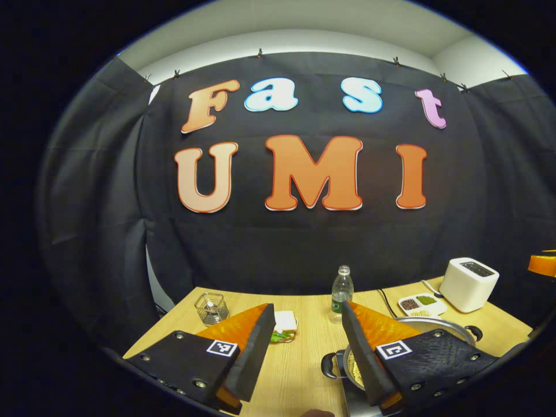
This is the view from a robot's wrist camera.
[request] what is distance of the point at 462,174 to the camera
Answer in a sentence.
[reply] As far as I can tell, the point at 462,174 is 50.9cm from the camera.
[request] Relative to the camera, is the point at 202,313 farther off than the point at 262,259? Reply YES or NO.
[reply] NO
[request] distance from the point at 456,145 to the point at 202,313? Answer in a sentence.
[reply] The 3D distance between the point at 456,145 and the point at 202,313 comes to 124.5cm.
